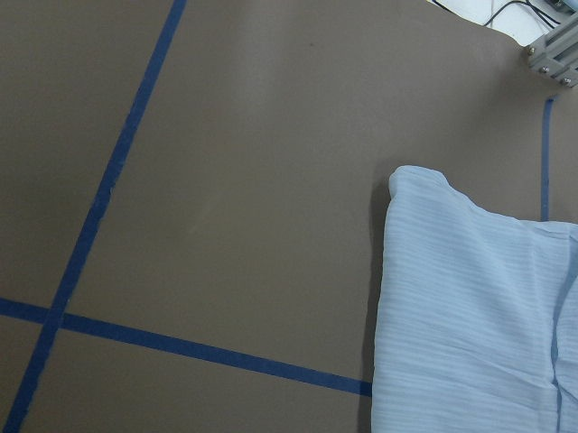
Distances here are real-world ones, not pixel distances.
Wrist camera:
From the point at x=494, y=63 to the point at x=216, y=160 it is 337 mm.
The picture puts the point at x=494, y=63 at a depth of 462 mm.
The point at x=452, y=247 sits 375 mm from the camera.
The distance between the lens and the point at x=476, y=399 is 345 mm.
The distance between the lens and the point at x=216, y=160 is 329 mm.
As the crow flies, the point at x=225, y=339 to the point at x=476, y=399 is 214 mm.
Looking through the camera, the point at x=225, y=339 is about 296 mm away.
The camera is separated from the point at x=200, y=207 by 316 mm.
